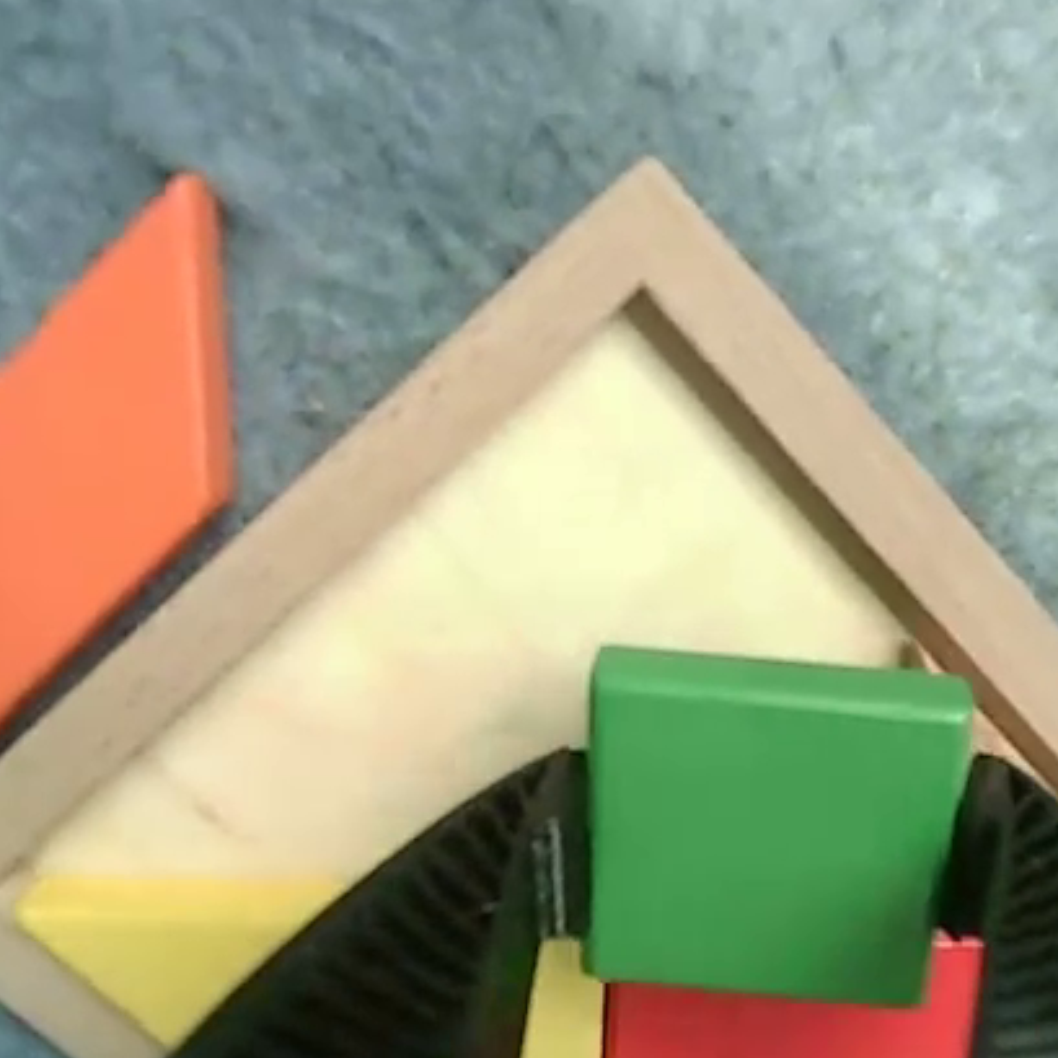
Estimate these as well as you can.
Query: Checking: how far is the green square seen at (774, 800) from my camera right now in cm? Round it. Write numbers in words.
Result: Eleven centimetres.
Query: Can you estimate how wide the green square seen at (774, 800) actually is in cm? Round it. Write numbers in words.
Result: Four centimetres.
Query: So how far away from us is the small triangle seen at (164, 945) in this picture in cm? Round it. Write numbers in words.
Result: Thirteen centimetres.
